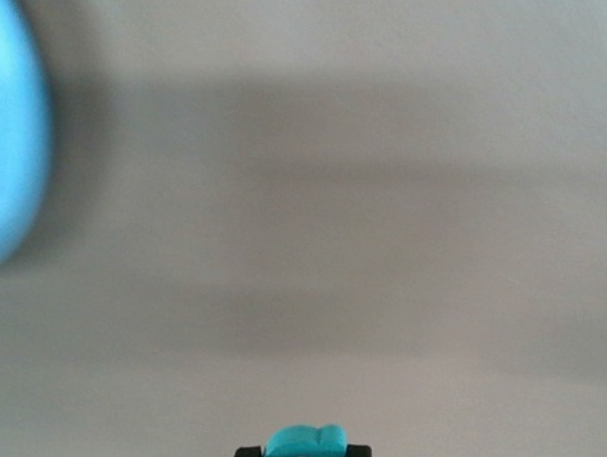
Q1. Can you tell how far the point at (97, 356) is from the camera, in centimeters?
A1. 30.5 centimeters.

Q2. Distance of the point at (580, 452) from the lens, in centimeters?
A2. 26.3 centimeters.

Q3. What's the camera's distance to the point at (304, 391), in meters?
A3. 0.285 meters.

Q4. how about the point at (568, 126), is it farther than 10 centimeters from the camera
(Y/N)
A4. Y.

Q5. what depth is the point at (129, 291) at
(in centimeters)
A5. 28.6 centimeters.

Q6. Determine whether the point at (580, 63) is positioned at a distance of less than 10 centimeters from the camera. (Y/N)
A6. N.

